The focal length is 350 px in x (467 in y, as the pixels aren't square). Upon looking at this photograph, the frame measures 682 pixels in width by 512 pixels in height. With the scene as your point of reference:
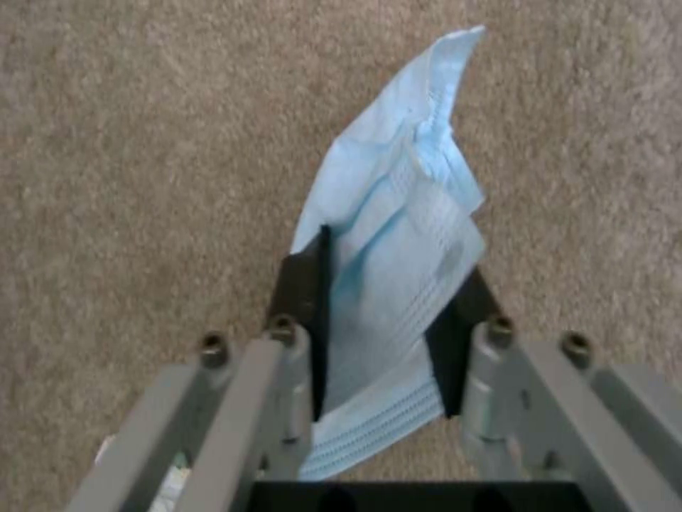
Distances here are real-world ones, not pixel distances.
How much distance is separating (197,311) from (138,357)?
2.9 centimetres

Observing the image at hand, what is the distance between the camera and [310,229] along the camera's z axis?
12.9 centimetres

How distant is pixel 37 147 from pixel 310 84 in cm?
11.5

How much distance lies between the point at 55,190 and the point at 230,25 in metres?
0.089

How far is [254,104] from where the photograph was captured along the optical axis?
13.6 centimetres

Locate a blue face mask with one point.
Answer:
(398,241)

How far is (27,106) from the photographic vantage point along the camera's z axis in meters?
0.142

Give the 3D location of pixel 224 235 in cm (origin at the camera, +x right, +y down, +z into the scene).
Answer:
(-4.7, -0.6, 13.8)

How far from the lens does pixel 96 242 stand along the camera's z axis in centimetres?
14.1

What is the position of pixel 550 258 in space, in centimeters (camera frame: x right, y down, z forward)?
(7.9, 0.1, 13.1)

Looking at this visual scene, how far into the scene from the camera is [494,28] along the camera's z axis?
0.131m

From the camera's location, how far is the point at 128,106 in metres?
0.139

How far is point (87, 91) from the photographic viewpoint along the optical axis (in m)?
0.141

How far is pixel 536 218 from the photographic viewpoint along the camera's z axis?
0.131 meters

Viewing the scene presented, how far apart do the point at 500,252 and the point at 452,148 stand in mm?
35
